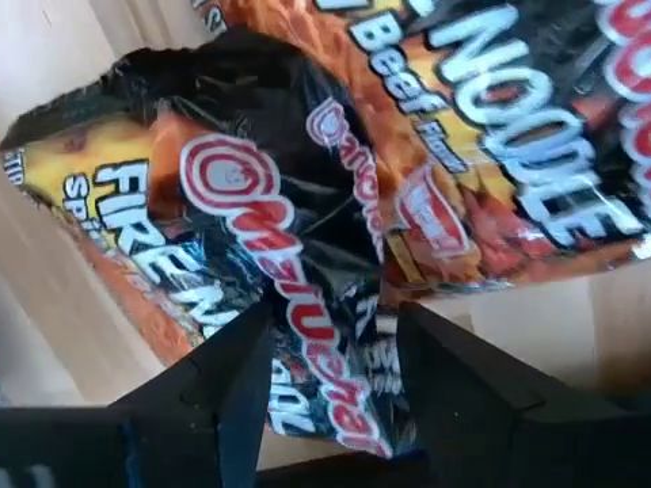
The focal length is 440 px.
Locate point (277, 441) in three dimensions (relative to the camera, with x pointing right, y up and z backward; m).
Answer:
(-0.023, -0.092, -0.202)

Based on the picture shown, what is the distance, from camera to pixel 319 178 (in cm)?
9.2

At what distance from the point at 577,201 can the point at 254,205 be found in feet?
0.249

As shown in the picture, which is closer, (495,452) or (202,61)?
(495,452)

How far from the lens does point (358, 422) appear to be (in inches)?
4.16

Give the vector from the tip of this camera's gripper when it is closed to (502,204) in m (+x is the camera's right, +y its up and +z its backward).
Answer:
(0.041, 0.029, -0.002)

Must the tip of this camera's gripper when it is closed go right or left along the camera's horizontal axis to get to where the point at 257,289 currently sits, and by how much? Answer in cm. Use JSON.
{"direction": "left", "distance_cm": 1.9}

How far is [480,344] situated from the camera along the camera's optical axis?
8.1 centimetres

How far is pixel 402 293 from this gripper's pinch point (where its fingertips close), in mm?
28

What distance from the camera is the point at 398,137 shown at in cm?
10.5

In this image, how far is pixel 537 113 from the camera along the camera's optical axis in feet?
0.323

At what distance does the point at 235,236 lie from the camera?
0.094 meters

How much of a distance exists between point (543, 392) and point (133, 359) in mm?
171

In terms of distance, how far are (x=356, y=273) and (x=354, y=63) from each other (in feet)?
0.154

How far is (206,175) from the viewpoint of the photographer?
0.302 ft

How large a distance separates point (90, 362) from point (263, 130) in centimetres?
15.6

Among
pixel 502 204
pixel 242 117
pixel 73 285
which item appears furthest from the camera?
pixel 73 285

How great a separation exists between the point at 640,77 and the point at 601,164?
0.061 feet

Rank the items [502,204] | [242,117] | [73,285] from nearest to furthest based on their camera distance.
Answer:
[242,117]
[502,204]
[73,285]

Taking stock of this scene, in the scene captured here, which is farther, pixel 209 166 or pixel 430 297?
pixel 430 297

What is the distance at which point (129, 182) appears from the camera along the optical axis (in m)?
0.101

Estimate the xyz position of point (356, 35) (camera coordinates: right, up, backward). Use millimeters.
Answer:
(7, 46, -97)

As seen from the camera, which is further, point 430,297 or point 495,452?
point 430,297

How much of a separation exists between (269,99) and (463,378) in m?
0.065

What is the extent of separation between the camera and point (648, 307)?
0.549 feet

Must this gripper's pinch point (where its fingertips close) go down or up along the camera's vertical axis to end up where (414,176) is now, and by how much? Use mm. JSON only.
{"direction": "up", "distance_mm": 36}

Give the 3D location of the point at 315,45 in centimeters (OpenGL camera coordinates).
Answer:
(-0.2, 4.5, -9.9)
